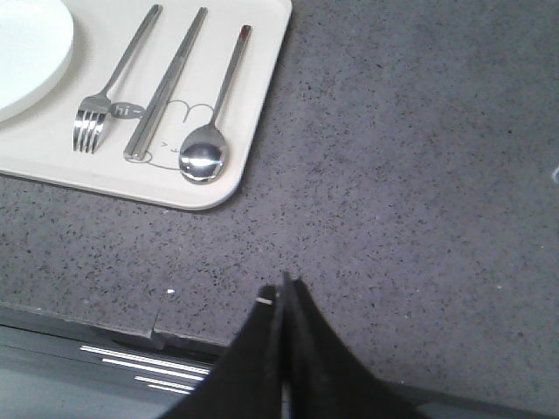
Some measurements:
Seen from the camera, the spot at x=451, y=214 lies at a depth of 32.2 centimetres.
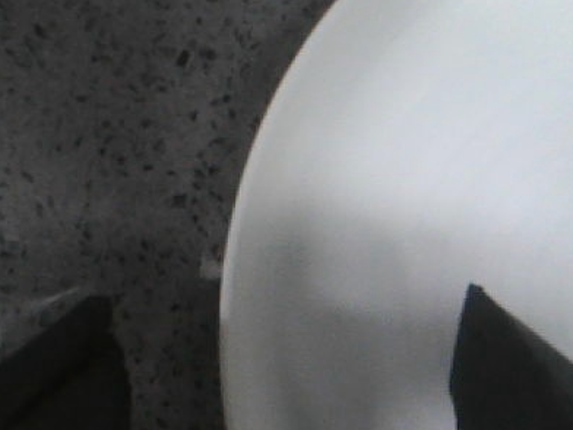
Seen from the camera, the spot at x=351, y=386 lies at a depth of 15.1 centimetres.
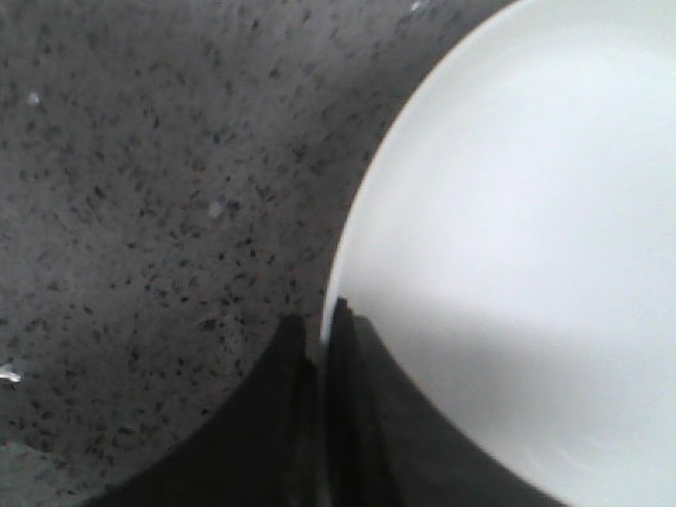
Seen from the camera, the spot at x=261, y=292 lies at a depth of 15.9 centimetres.
